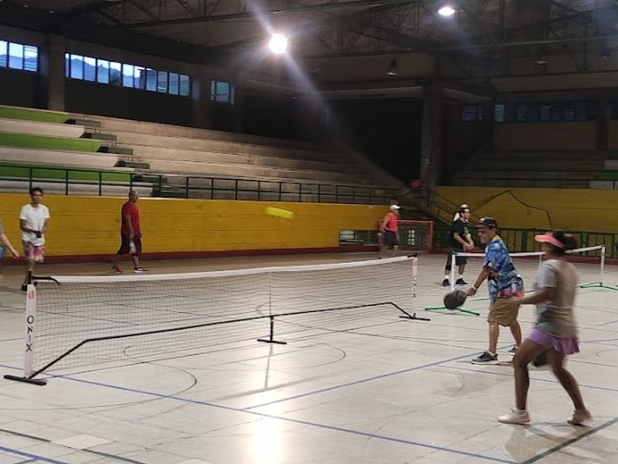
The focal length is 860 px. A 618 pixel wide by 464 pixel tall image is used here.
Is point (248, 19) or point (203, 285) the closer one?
point (203, 285)

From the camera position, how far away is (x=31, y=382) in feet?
31.1

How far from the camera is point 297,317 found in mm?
15788

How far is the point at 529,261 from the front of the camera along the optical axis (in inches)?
1416

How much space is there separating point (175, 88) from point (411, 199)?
1391cm

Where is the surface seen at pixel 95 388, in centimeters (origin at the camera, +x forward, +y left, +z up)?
(941, 229, -168)

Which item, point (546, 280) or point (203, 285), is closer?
point (546, 280)

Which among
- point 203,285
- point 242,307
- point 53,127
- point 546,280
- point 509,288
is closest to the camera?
point 546,280

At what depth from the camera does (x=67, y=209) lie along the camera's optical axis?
27.6m

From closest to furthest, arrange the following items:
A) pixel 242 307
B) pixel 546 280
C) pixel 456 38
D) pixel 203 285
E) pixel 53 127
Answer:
pixel 546 280 < pixel 242 307 < pixel 203 285 < pixel 53 127 < pixel 456 38

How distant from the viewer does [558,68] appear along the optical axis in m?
46.5

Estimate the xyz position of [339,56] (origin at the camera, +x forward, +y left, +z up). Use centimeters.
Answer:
(4103, -147, 834)

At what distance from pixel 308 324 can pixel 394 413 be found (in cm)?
638

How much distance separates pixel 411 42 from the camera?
4304cm

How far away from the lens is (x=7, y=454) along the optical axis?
274 inches

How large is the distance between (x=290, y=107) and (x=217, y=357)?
143 ft

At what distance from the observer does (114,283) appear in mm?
21884

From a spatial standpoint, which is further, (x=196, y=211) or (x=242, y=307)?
(x=196, y=211)

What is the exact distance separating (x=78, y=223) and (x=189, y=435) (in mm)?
21302

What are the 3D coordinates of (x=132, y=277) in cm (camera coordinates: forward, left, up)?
(1076, 217, -56)

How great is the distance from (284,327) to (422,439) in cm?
698

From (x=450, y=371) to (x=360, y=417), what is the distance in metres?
2.82

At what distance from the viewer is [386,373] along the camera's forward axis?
10.6 meters
